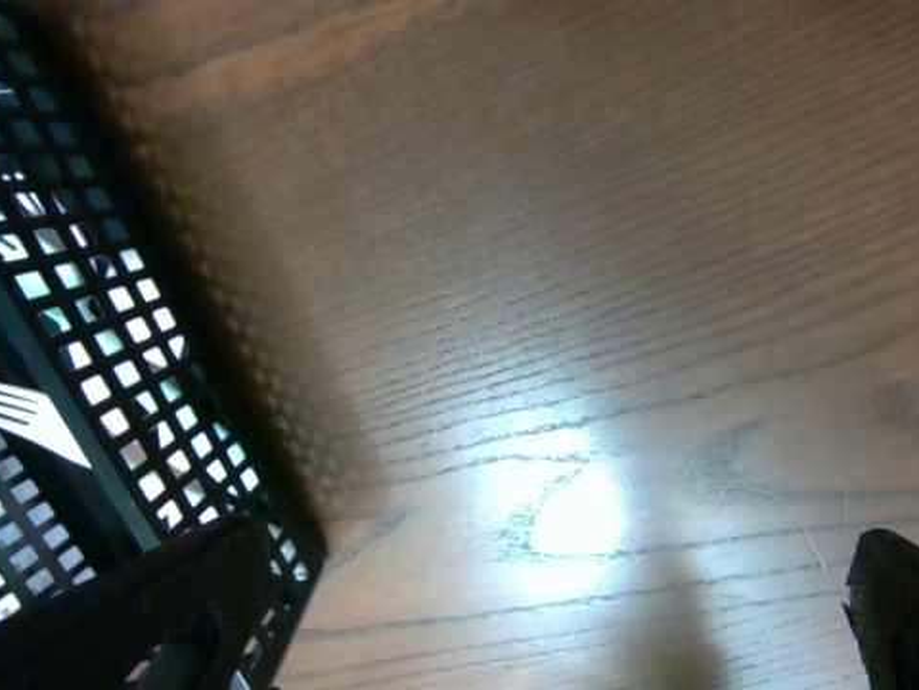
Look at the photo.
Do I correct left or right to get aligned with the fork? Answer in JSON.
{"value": "left"}

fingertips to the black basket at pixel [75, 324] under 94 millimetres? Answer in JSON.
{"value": false}

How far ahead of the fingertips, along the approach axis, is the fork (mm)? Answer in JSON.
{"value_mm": 152}

